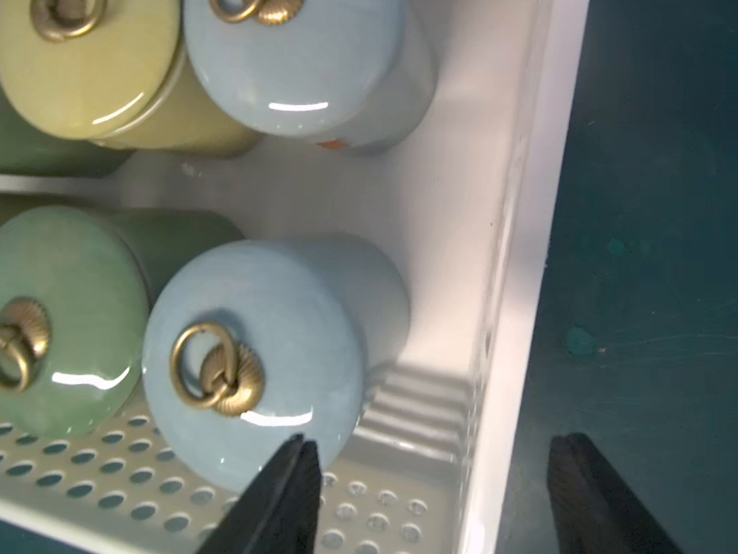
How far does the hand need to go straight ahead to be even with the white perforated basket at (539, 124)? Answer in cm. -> Close to 8.4 cm.
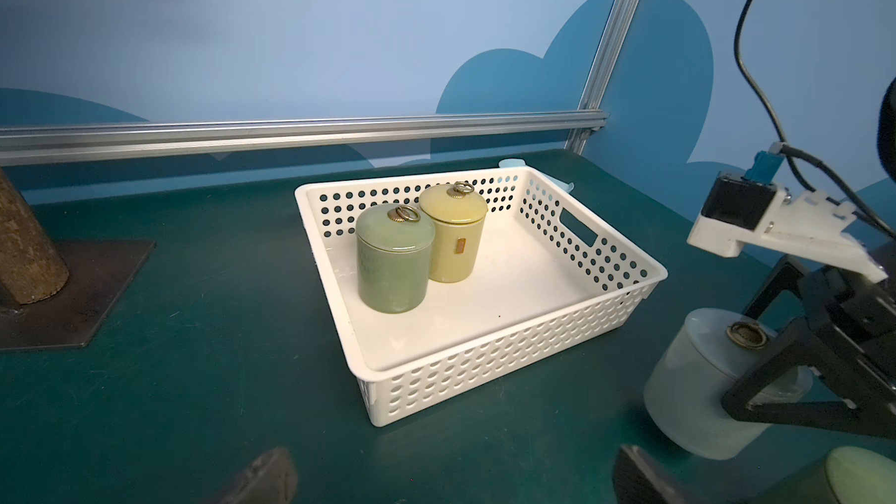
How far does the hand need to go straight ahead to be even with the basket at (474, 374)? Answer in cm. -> Close to 15.3 cm.
